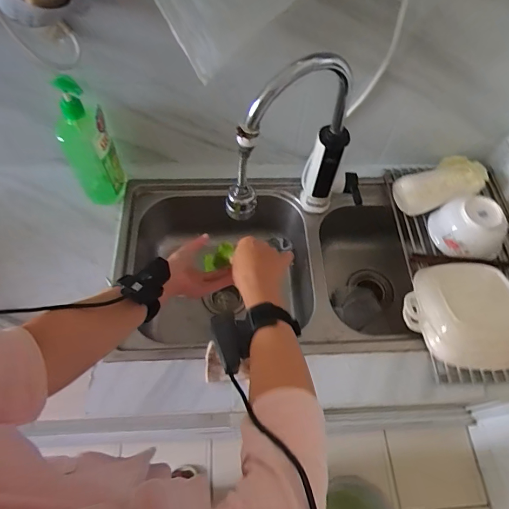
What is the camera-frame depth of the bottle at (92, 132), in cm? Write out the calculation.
Edge pixels: (61, 75), (109, 205)
True span across the line of sight ≈ 25.8 cm
Span in pixels = √((109 - 61)² + (205 - 75)²) = 139 px
Focal length ≈ 380 px
Depth = focal length · true span / span in pixels = 380 · 25.8 / 139 = 70.5 cm
